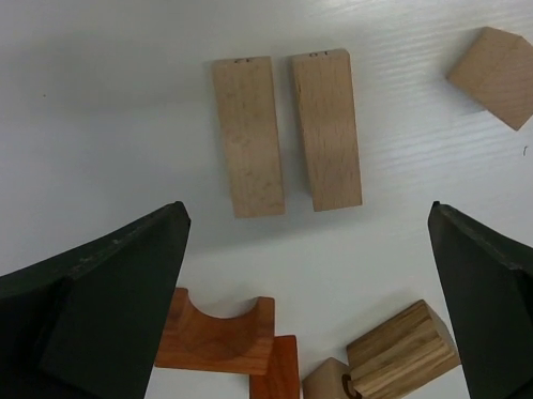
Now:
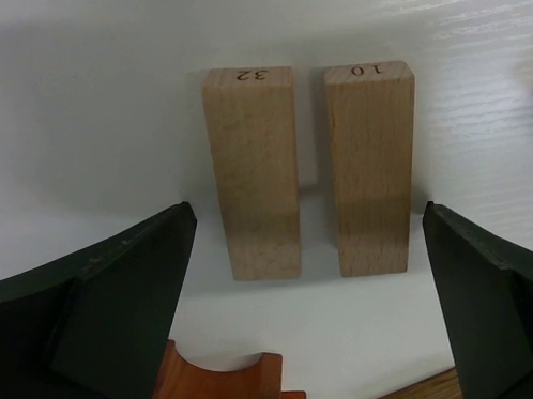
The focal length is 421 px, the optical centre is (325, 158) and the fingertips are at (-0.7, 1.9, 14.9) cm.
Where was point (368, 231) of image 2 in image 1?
[330, 171]
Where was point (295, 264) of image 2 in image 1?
[280, 202]
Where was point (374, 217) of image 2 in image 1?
[333, 160]
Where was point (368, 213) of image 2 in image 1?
[329, 156]
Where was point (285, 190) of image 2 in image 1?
[269, 140]
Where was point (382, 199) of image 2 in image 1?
[337, 142]
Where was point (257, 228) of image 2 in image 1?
[250, 171]
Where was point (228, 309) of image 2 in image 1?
[230, 257]
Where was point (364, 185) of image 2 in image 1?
[324, 134]
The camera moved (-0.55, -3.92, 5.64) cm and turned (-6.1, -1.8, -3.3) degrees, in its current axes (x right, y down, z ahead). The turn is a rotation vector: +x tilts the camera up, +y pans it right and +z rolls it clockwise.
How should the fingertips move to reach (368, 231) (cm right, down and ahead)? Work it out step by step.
In image 1: (330, 171)
Lens distortion: small
Without the rotation = (330, 171) rotated by (6.1, 1.8, 3.3) degrees = (344, 127)
Disparity in y = 127 − 231 = -104 px
Pixels from centre = 127 − 158 = -31 px
Depth = (focal length × move down − pixels from centre × move ahead) ÷ disparity = (421 × (-3.92) − (-31) × 5.64) ÷ (-104) = (-1650.32 − (-174.84)) ÷ (-104) = -1475.48 ÷ (-104) = 14.2 cm
Right of the camera = (x − centre x) × depth ÷ focal length = (368 − 325) × 14.2 ÷ 421 = 1.5 cm
Down from the camera = (y − centre y) × depth ÷ focal length = (231 − 158) × 14.2 ÷ 421 = 2.5 cm
From the fingertips = (right, down, depth) − fingertips = (1.5, 2.5, 14.2) − (-0.7, 1.9, 14.9) = (2.2, 0.6, -0.7) cm
Is that point where the fingertips would close? maybe
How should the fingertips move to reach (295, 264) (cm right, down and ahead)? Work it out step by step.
In image 1: (280, 202)
Lens distortion: small
Without the rotation = (280, 202) rotated by (6.1, 1.8, 3.3) degrees = (292, 155)
Disparity in y = 155 − 264 = -109 px
Pixels from centre = 155 − 158 = -3 px
Depth = (focal length × move down − pixels from centre × move ahead) ÷ disparity = (421 × (-3.92) − (-3) × 5.64) ÷ (-109) = (-1650.32 − (-16.92)) ÷ (-109) = -1633.4 ÷ (-109) = 15.0 cm
Right of the camera = (x − centre x) × depth ÷ focal length = (295 − 325) × 15.0 ÷ 421 = -1.1 cm
Down from the camera = (y − centre y) × depth ÷ focal length = (264 − 158) × 15.0 ÷ 421 = 3.8 cm
From the fingertips = (right, down, depth) − fingertips = (-1.1, 3.8, 15.0) − (-0.7, 1.9, 14.9) = (-0.4, 1.9, 0.1) cm
Is that point where the fingertips would close? maybe
